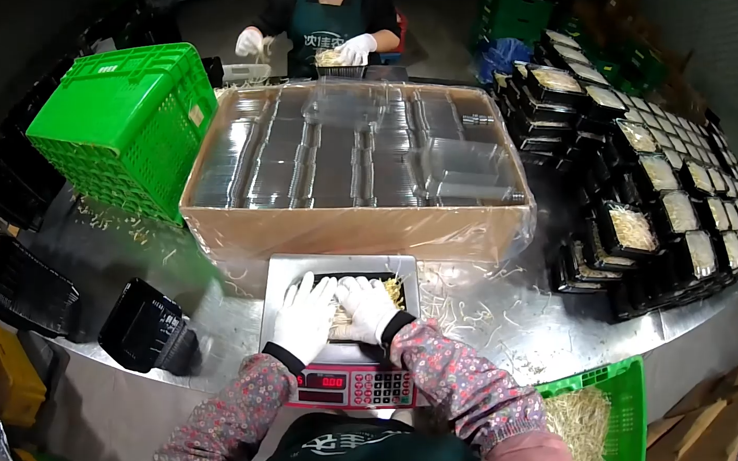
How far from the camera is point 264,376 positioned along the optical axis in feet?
1.281

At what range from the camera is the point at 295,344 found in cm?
44.9

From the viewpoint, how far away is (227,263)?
0.724 meters

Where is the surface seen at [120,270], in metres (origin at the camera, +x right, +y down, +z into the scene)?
(-0.680, 0.124, 0.688)

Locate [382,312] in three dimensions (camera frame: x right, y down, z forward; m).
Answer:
(0.021, 0.121, 0.463)

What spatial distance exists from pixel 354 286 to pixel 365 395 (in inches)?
8.86

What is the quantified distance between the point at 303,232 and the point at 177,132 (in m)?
0.414

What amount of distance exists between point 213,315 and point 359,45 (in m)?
0.880

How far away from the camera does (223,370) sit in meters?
0.592

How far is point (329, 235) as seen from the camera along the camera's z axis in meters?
0.631

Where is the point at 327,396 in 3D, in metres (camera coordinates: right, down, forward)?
(-0.072, 0.319, 0.550)

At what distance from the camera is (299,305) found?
1.622 ft

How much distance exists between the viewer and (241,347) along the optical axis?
0.625 m

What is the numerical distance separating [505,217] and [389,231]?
0.247m

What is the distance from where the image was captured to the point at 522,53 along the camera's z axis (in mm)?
2161

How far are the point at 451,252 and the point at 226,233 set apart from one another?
494 mm

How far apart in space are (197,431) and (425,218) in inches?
20.96

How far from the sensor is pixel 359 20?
98.6 cm
